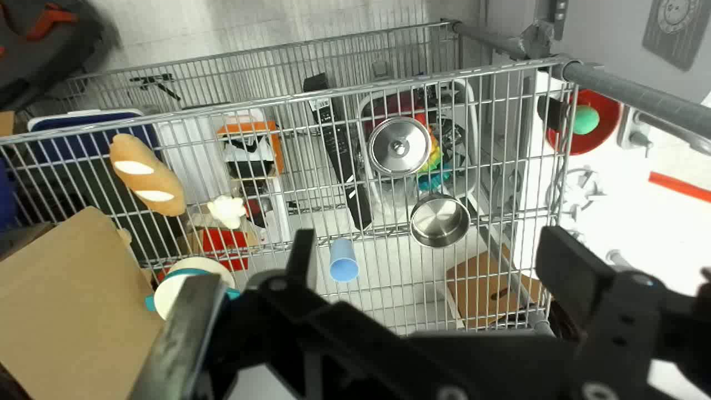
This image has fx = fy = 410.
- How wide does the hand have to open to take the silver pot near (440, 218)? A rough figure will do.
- I'd say 0.10 m.
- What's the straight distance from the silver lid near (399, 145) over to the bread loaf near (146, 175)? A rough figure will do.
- I'd say 0.37 m.
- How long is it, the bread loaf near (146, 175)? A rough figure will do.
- 0.14 m end to end.
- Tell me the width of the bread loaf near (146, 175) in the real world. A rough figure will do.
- Close to 0.06 m.
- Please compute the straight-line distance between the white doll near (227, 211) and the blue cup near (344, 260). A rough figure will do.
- That's roughly 0.20 m.
